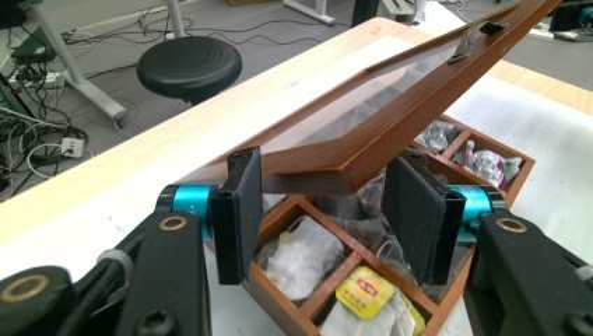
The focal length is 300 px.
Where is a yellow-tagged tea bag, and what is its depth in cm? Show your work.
Location: (365, 290)
Opposite edges: (350, 308), (378, 275)
Span in the image = sqrt((378 - 350)^2 + (308 - 275)^2) = 43 px
Real span ≈ 2.9 cm
Depth = focal length * real span / span in the image = 300 * 2.9 / 43 = 20.2 cm
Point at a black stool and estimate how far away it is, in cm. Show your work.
Location: (190, 66)
Opposite edges: (144, 53), (233, 80)
Span in the image = sqrt((233 - 144)^2 + (80 - 53)^2) = 93 px
Real span ≈ 28.9 cm
Depth = focal length * real span / span in the image = 300 * 28.9 / 93 = 93.2 cm
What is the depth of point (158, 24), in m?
2.026
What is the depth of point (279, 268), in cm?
20.2
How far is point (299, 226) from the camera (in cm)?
22.5
